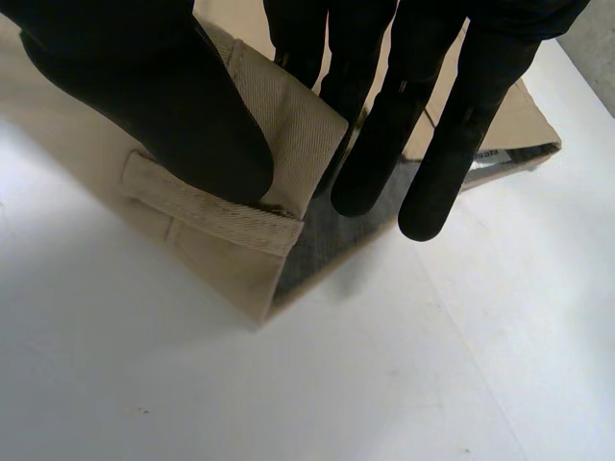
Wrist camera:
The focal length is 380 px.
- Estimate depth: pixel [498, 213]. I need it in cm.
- ~25.1 cm
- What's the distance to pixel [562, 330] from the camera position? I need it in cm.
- ~23.1 cm
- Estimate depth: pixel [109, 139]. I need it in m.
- ~0.134 m
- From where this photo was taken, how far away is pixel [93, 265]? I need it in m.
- ~0.117 m
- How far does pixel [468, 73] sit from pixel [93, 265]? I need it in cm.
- ~12.8 cm
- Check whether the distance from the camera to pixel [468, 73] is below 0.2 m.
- yes
